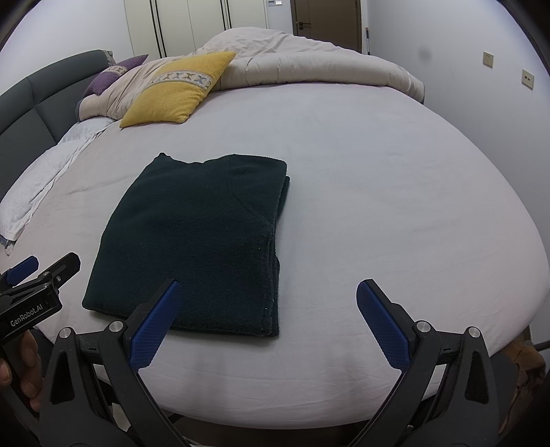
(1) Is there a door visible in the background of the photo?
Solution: Yes, there is.
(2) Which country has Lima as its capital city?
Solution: Peru
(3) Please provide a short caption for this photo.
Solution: Robot gripper facing a bed with folded fabric
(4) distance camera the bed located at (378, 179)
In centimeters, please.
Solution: Somewhere near 28.8 cm.
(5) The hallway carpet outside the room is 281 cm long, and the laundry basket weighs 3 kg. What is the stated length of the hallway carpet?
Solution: 281 cm
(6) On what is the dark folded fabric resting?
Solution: The dark folded fabric is resting on the bed.
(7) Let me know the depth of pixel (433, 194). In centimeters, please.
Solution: The camera is 25.2 cm from pixel (433, 194).
